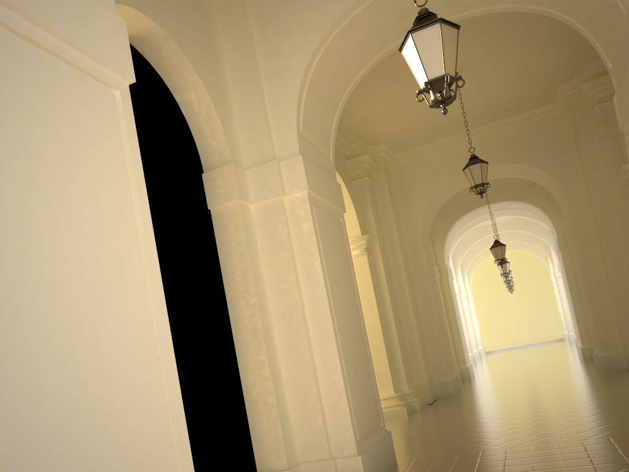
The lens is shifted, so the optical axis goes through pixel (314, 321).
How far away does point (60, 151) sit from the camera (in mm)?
2811

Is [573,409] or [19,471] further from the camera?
[573,409]

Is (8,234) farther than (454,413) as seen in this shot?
No

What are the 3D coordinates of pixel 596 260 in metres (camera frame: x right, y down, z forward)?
(6.73, -1.46, 12.86)

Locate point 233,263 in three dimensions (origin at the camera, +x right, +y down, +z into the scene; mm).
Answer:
(-944, -676, 6285)

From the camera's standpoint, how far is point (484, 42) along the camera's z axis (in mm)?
9647

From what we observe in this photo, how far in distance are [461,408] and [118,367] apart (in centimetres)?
970

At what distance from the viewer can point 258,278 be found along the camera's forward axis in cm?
633

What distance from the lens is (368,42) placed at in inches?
275

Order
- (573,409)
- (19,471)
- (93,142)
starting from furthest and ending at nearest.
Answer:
1. (573,409)
2. (93,142)
3. (19,471)

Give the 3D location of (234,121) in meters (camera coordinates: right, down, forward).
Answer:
(-0.98, -2.45, 6.58)

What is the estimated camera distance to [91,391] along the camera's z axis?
2674mm

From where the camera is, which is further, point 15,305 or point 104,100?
point 104,100

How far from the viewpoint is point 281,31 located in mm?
6505

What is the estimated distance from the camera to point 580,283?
1386cm

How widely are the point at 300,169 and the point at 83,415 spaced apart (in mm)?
4499

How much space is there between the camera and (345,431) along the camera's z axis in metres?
6.21

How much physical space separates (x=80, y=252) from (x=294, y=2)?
202 inches

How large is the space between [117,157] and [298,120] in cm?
368

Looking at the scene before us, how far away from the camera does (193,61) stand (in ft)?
19.4

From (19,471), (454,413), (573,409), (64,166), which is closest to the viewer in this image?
(19,471)

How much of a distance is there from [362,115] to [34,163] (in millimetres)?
10030

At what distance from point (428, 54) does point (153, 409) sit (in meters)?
3.33
